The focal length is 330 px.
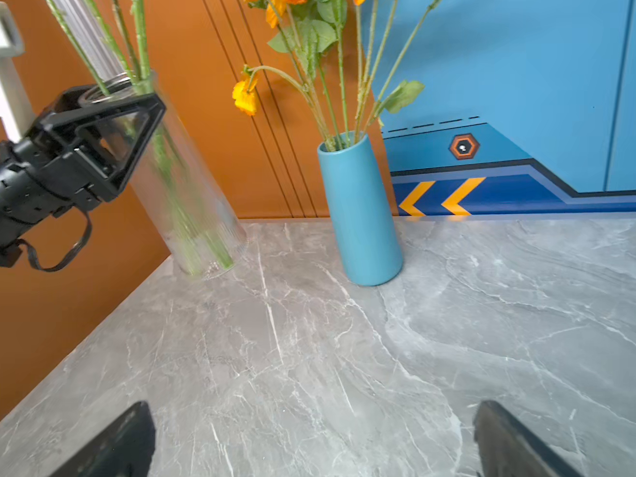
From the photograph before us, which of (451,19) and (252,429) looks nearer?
(252,429)

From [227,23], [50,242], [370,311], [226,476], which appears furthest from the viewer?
[50,242]

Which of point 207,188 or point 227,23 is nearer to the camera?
point 207,188

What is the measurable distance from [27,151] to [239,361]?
0.366 meters

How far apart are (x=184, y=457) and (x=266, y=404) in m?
0.114

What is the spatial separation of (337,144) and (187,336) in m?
0.410

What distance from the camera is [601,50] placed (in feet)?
1.332

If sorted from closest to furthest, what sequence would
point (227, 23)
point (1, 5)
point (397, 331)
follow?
point (1, 5) < point (397, 331) < point (227, 23)

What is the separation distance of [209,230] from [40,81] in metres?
0.640

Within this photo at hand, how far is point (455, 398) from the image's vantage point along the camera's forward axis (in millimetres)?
358

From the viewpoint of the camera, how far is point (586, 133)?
1.521ft

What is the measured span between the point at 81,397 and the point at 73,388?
4.2cm

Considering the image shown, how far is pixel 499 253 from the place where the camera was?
49.0 cm

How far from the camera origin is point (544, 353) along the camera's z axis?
1.191ft

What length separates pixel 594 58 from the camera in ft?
1.354

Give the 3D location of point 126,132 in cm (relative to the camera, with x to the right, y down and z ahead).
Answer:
(-15.7, -8.1, 26.3)

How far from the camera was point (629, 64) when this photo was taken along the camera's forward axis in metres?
0.403

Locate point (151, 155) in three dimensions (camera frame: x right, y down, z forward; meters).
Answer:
(-0.151, -0.071, 0.293)

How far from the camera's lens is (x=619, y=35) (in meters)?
0.391

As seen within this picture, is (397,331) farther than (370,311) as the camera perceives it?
No

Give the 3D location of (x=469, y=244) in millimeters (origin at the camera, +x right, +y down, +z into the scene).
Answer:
(243, 8, 527)

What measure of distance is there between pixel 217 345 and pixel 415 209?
442 millimetres

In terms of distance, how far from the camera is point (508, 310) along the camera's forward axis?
41.6cm
